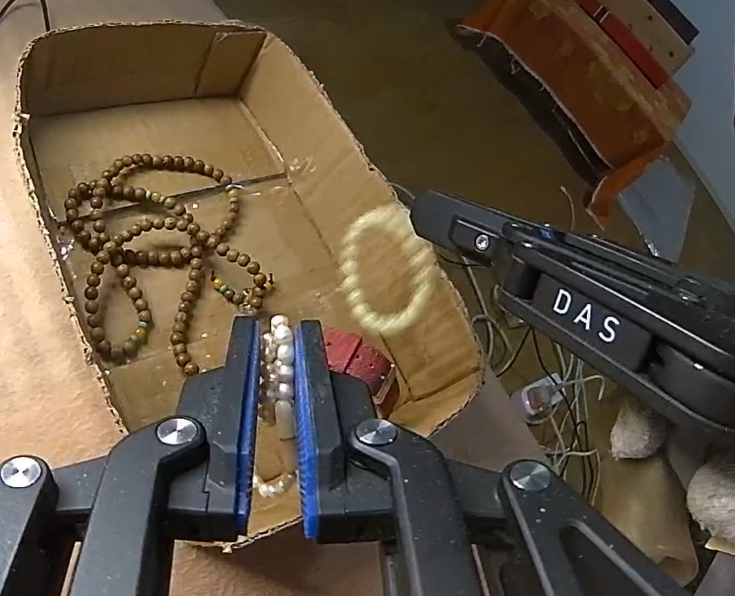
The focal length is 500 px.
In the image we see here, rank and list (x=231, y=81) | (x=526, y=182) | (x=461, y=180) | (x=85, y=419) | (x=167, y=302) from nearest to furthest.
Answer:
(x=85, y=419)
(x=167, y=302)
(x=231, y=81)
(x=461, y=180)
(x=526, y=182)

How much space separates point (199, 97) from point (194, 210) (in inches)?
3.77

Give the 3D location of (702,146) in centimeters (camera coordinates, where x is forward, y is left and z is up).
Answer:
(245.1, -208.4, 76.7)

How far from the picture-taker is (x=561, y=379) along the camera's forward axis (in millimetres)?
883

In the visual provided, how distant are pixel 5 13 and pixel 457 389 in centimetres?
40.4

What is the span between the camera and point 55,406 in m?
0.192

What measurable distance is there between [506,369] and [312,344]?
0.759 meters

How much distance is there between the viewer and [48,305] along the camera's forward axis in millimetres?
208

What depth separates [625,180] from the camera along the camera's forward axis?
1290mm

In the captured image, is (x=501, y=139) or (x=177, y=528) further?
(x=501, y=139)

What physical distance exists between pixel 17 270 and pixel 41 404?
71mm

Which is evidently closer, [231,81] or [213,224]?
[213,224]

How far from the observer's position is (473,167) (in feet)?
3.591

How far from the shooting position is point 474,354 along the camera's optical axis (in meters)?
0.257

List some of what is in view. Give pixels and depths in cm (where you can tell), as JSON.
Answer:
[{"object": "cardboard box", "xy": [142, 60], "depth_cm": 25.3}, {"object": "pearl strand", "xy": [277, 369]}]

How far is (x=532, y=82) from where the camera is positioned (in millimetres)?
1379

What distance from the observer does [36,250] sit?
8.47 inches

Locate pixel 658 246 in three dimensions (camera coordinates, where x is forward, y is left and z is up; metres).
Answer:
(1.496, -0.998, 0.122)
